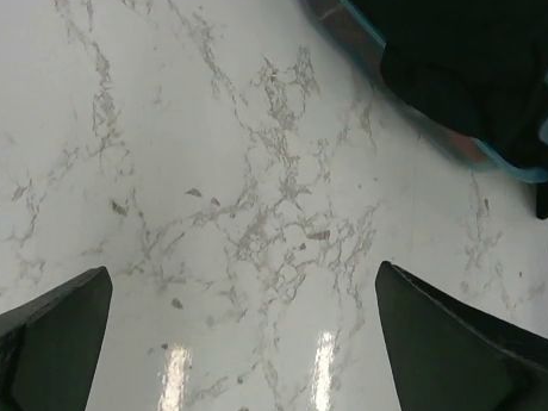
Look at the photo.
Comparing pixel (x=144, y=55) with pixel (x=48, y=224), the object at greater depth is pixel (x=144, y=55).
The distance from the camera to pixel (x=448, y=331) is 10cm.
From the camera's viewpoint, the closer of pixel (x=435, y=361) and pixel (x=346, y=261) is pixel (x=435, y=361).
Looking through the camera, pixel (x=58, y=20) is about 36cm away.
